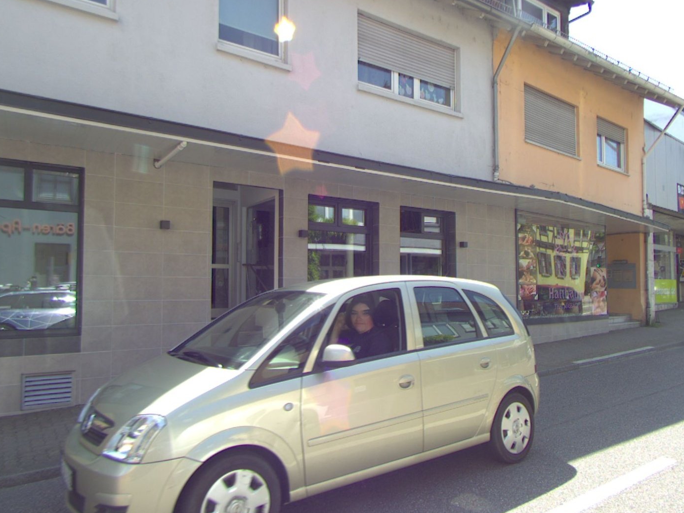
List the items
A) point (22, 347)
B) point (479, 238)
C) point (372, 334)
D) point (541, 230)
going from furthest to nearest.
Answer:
1. point (541, 230)
2. point (479, 238)
3. point (22, 347)
4. point (372, 334)

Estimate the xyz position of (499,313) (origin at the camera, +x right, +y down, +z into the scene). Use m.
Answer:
(1.42, 0.49, 4.41)

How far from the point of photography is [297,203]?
762 cm

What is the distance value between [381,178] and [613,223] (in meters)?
10.5

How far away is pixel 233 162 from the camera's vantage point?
274 inches

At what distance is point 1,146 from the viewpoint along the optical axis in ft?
17.9

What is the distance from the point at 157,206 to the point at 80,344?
190 cm

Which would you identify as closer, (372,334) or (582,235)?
(372,334)

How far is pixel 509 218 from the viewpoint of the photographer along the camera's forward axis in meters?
10.7

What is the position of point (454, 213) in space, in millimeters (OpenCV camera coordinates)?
(2204, -808, 9602)

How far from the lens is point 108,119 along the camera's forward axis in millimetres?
5043

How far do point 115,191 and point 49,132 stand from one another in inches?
37.5

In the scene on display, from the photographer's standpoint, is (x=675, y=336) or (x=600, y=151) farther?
(x=600, y=151)

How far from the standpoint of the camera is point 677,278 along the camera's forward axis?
2423 centimetres

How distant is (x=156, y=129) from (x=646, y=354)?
10.3 metres

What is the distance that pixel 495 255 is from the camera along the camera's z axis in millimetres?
10297

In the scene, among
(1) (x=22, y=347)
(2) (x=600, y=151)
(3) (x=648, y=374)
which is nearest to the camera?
(1) (x=22, y=347)

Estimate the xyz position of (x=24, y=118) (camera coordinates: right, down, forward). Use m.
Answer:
(-3.67, -1.52, 5.55)

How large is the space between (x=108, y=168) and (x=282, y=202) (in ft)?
8.10

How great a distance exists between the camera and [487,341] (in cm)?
418

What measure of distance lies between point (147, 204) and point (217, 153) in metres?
1.16

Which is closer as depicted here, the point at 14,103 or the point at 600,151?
the point at 14,103

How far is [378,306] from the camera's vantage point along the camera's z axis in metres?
3.85
